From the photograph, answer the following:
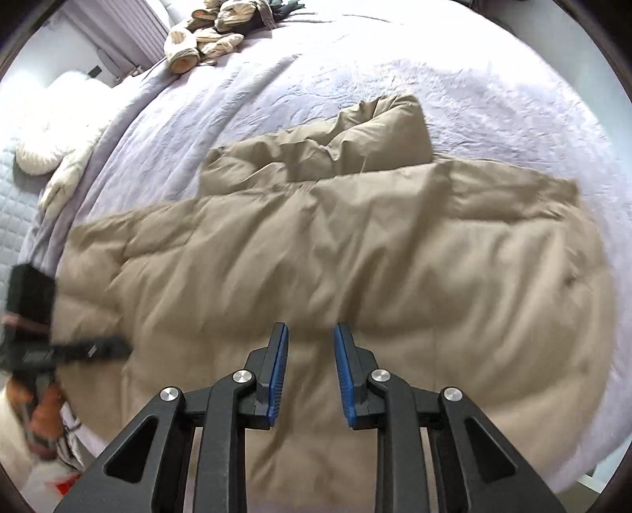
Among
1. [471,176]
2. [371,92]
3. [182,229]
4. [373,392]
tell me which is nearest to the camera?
[373,392]

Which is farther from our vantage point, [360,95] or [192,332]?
[360,95]

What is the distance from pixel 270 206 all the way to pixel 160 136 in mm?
484

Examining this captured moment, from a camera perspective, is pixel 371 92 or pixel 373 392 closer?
pixel 373 392

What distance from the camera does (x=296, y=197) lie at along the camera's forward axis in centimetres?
18.0

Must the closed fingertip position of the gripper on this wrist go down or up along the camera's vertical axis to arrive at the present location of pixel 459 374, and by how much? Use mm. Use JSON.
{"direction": "down", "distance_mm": 27}

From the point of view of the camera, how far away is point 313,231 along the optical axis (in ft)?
0.554

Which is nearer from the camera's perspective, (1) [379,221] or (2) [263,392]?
(2) [263,392]

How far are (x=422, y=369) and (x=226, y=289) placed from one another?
0.145 meters

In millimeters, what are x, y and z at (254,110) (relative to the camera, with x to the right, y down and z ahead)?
(-97, -275, 345)

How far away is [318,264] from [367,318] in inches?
1.90

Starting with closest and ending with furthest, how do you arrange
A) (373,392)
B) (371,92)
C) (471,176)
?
(373,392), (471,176), (371,92)

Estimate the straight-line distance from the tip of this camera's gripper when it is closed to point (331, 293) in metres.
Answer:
0.037

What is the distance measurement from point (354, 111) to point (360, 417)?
0.261m

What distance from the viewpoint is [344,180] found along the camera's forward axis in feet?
0.560

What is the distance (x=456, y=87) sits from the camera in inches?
10.12

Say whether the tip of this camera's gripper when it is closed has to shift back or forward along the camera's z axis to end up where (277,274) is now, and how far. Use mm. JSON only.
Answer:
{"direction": "forward", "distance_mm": 38}

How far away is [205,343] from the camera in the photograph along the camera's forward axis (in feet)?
0.536

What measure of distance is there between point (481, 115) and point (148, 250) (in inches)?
17.77

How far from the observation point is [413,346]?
134 mm

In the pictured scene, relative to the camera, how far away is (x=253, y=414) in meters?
0.064

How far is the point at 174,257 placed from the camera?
187mm

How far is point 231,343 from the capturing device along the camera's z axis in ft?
0.536

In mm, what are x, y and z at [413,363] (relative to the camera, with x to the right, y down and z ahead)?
(63, 57, 132)

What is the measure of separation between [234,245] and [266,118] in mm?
260

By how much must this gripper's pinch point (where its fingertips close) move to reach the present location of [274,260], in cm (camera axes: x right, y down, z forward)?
(-2.6, -4.4, 4.0)

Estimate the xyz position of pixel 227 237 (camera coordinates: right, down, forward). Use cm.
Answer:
(-6.5, -2.6, 18.2)
